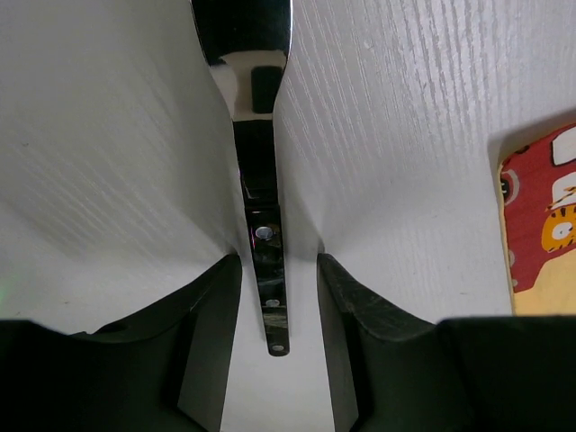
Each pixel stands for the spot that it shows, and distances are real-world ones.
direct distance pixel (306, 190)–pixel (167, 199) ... 0.049 m
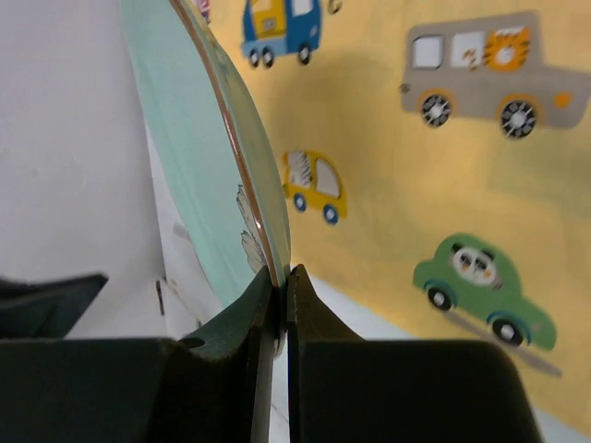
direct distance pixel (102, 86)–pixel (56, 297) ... 0.430 m
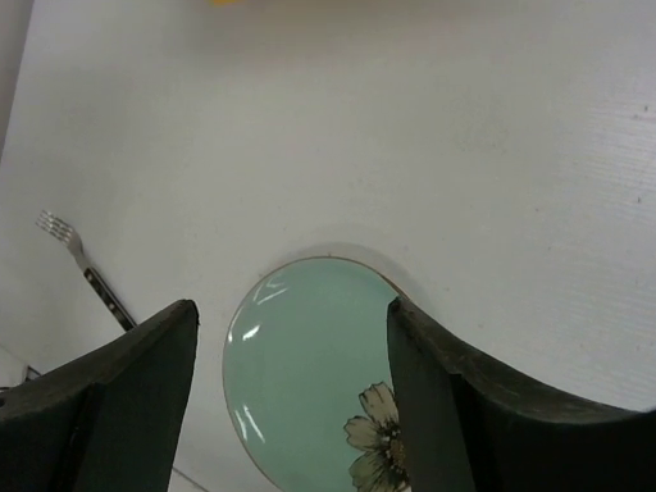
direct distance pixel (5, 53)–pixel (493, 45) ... 0.632 m
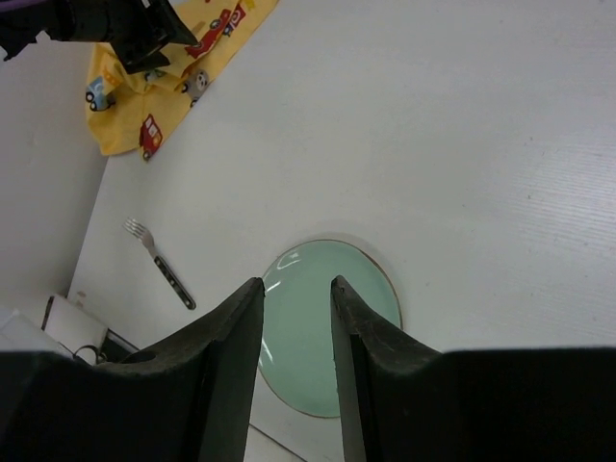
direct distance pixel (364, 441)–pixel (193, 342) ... 0.041 m
